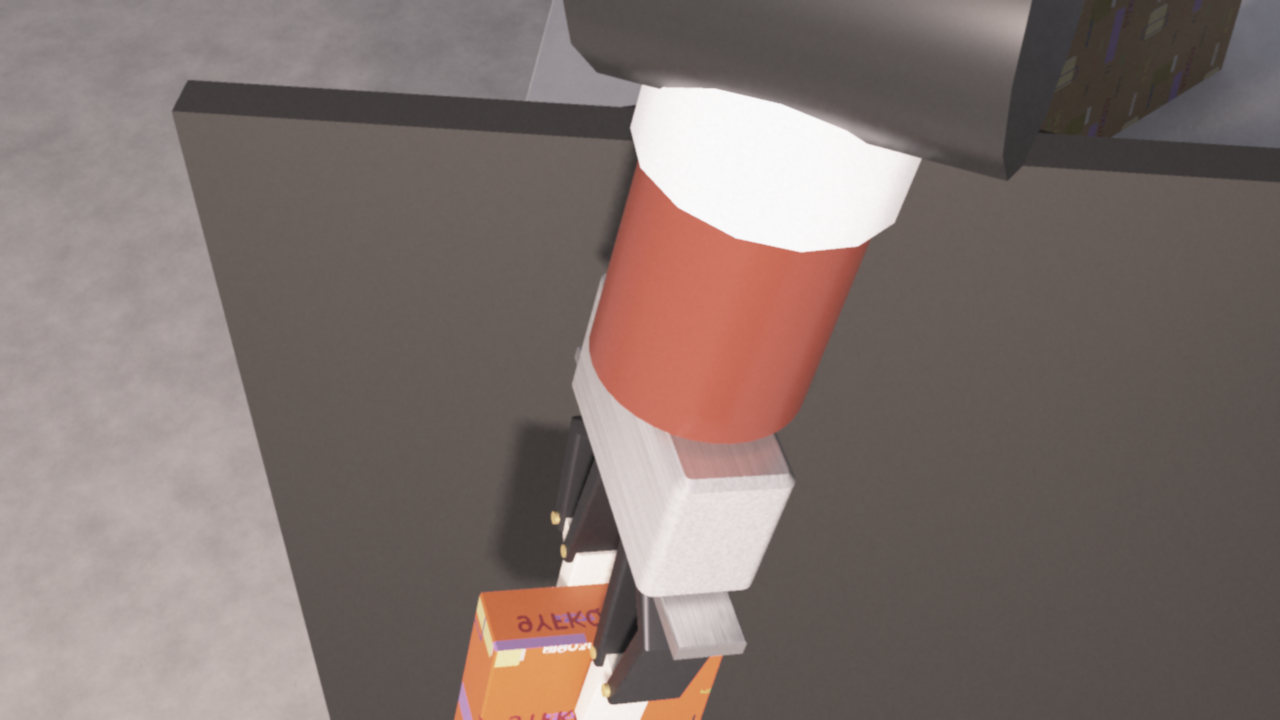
**What is the distance between the camera and point (716, 709) (cm)?**
86.2 cm

**Estimate how far from the lens point (613, 352) is. Measure in cm.**
45.8 cm

**Now determine: point (1191, 191) or point (1062, 507), which is farther from the camera?**
point (1062, 507)

**From the camera's point of view, which is nearer: point (947, 95) or point (250, 632)?**
point (947, 95)

**Judging from the image, how far is point (716, 709) from point (947, 95) (cm)?**
56.6 cm

**More than 100 cm between the camera and point (31, 199)?**
yep

**How far does point (1062, 507) sit from point (31, 199) (cm)?**
187.0 cm

**Please give distance of point (1191, 191) from point (250, 632). Measure in cm.**
135.9 cm

